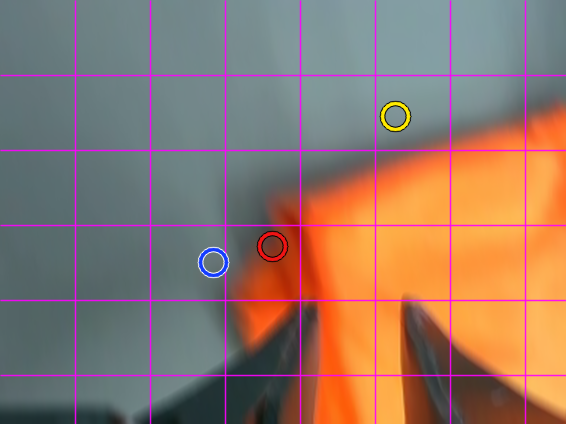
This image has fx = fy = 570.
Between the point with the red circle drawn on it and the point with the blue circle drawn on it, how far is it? 0.022 m
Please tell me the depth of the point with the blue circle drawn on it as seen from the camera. 0.175 m
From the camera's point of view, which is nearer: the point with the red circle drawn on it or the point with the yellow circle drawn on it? the point with the red circle drawn on it
